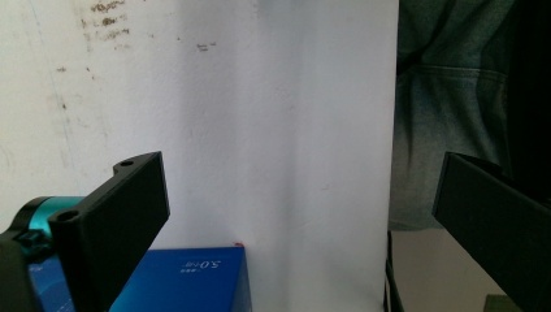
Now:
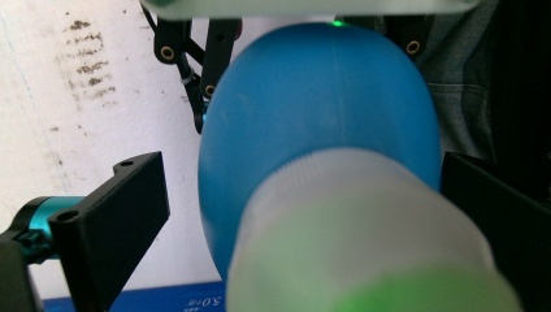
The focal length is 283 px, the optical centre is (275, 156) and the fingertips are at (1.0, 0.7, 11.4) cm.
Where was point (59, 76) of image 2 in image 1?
[71, 12]
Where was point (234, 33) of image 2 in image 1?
out of view
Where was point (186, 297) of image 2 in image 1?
[183, 259]
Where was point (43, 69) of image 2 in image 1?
[56, 4]
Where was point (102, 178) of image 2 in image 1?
[106, 128]
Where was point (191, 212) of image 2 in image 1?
[197, 169]
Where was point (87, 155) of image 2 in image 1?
[93, 100]
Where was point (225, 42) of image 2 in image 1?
out of view
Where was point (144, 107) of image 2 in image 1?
[158, 53]
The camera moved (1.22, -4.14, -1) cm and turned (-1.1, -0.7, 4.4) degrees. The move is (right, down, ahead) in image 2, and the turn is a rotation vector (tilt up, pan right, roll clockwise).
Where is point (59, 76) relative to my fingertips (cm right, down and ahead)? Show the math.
In image 1: (71, 12)
Lens distortion: small
Corrected for the turn = (71, 12) rotated by (1.1, 0.7, -4.4) degrees = (64, 22)
Parallax in y = 22 - 76 = -54 px
Pixels from centre = 22 - 156 = -134 px
Depth = (focal length · move down - pixels from centre · move ahead) / parallax = (283 · (-4.14) - (-134) · (-1)) / (-54) = (-1171.62 - 134) / (-54) = -1305.62 / (-54) = 24.2 cm
Right of the camera ≈ -18.8 cm
Down from the camera ≈ -6.9 cm
Offset = (right, down, depth) - fingertips = (-18.8, -6.9, 24.2) - (1.0, 0.7, 11.4) = (-19.8, -7.6, 12.8) cm
Between the fingers? no
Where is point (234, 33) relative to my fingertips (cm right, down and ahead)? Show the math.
In image 1: out of view, so can't triangulate
Estimated depth ≈ 12.5 cm
Right of the camera = (x - centre x) · depth / focal length = (234 - 275) · 12.5 / 283 = -1.8 cm
Down from the camera = (y - centre y) · depth / focal length = (33 - 156) · 12.5 / 283 = -5.4 cm
Offset = (right, down, depth) - fingertips = (-1.8, -5.4, 12.5) - (1.0, 0.7, 11.4) = (-2.8, -6.1, 1.1) cm
Between the fingers? no
